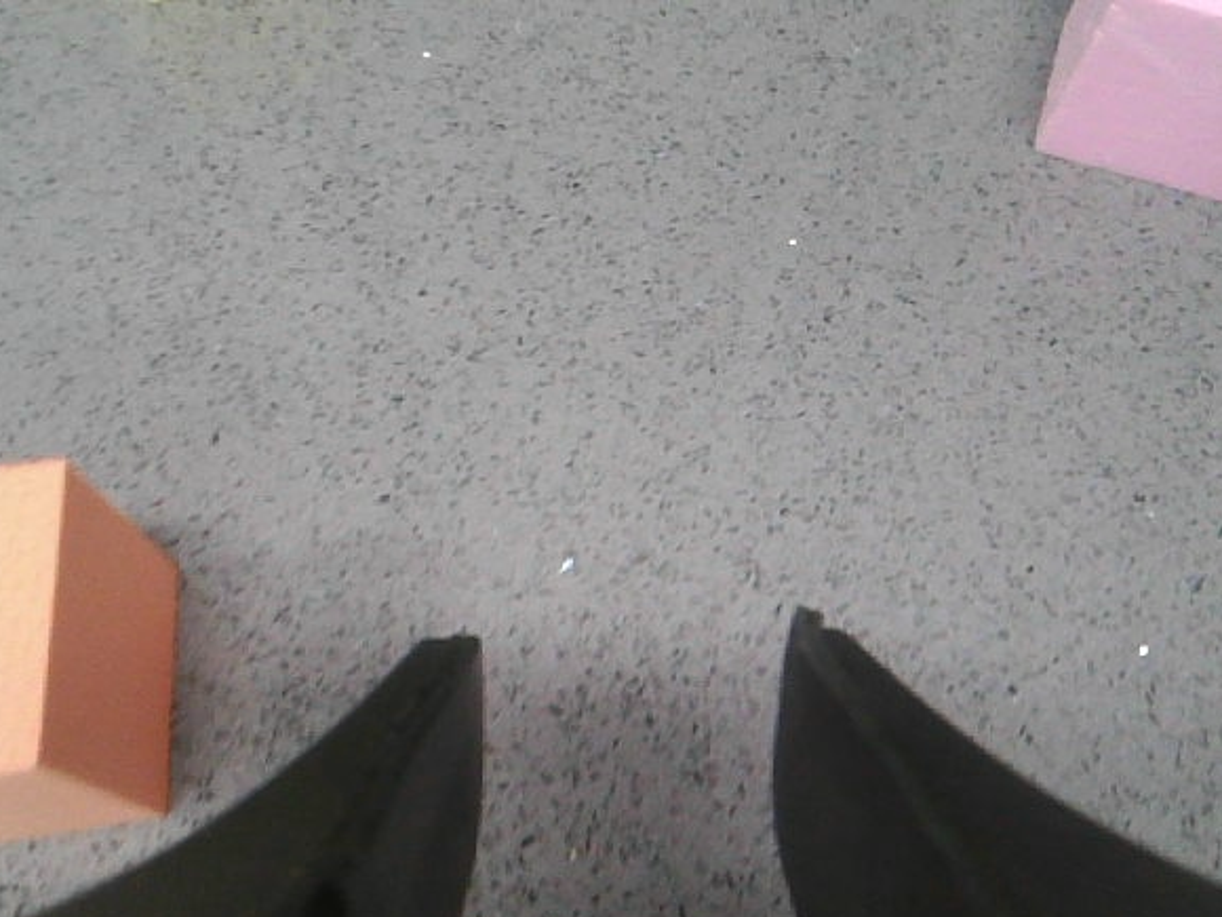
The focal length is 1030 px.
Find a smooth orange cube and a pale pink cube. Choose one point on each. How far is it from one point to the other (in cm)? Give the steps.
Smooth orange cube: at (66, 591), depth: about 19.5 cm
Pale pink cube: at (1176, 93), depth: about 29.1 cm
Gap across the image: about 28.8 cm
Depth gap = 29.1 - 19.5 = 9.6 cm
Straight-line distance = sqrt(gap across the image^2 + depth gap^2) = sqrt(28.8^2 + 9.6^2) = 30.4 cm
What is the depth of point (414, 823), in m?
0.088
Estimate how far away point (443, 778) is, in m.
0.098
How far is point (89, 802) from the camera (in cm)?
20.4
